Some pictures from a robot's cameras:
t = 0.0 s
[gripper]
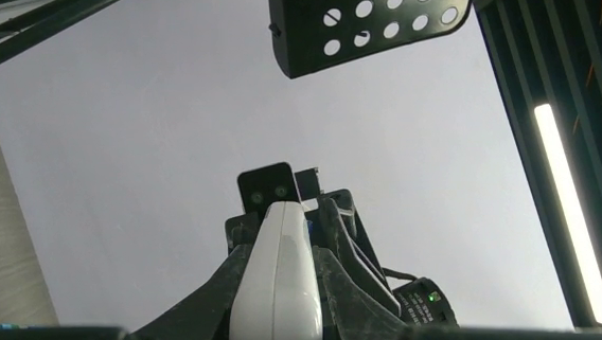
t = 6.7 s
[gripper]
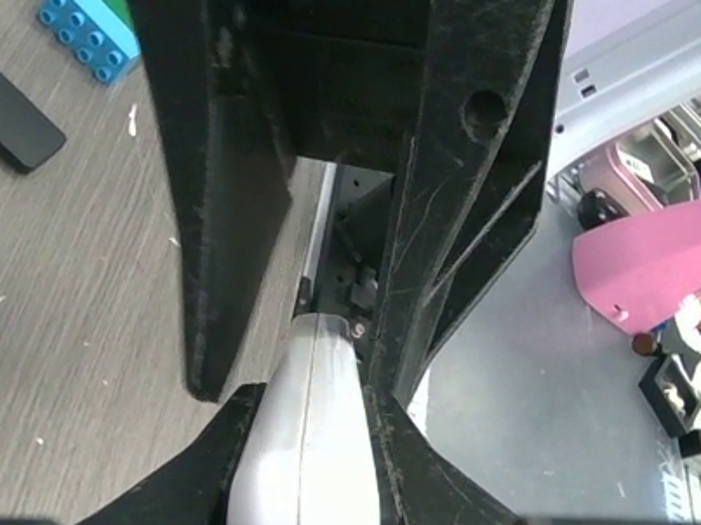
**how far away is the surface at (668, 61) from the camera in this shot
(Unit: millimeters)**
The depth of the surface at (668, 61) is 441 mm.

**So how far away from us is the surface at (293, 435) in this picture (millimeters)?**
The surface at (293, 435) has a depth from the camera of 87 mm.

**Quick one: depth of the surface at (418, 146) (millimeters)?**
As far as I can tell, the surface at (418, 146) is 146 mm from the camera.

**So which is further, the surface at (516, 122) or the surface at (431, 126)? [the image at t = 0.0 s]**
For the surface at (516, 122) versus the surface at (431, 126), the deeper object is the surface at (516, 122).

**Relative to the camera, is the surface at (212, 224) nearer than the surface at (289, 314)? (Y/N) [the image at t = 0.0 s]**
N

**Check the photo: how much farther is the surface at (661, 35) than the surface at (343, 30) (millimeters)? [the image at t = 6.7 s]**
Taking the surface at (343, 30) as the reference, the surface at (661, 35) is farther away by 277 mm.

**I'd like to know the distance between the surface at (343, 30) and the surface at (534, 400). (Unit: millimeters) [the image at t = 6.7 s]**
The 3D distance between the surface at (343, 30) and the surface at (534, 400) comes to 558 mm.

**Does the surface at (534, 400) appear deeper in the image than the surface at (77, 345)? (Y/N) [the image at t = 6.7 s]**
Y

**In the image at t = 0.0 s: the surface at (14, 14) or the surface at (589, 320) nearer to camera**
Of the two, the surface at (14, 14) and the surface at (589, 320), the one nearest the camera is the surface at (14, 14).

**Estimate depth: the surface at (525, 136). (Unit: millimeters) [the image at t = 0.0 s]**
The camera is separated from the surface at (525, 136) by 2607 mm.

